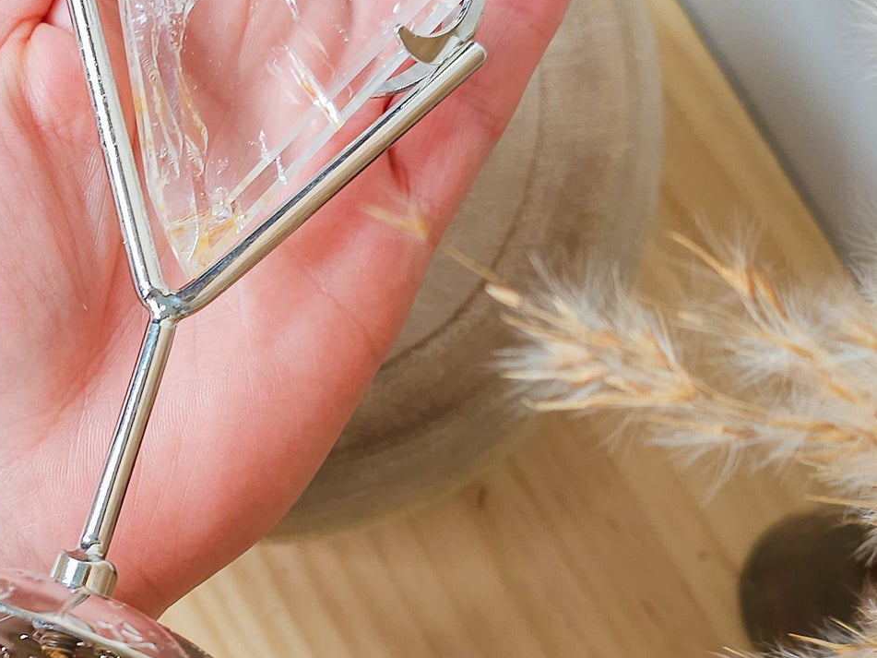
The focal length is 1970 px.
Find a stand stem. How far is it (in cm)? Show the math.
Location: (127, 438)
Endpoints: (89, 554), (164, 318)
Apparent span = sqrt((164 - 89)^2 + (554 - 318)^2) = 248 px
Physical span ≈ 3.6 cm
Depth = focal length * physical span / apparent span = 1970 * 3.6 / 248 = 28.6 cm
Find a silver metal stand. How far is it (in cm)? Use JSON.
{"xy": [80, 604], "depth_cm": 26.2}
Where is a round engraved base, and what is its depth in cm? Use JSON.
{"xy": [59, 652], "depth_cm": 26.5}
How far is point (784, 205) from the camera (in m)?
0.412
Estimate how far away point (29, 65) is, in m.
0.344
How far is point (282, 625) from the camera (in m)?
0.394
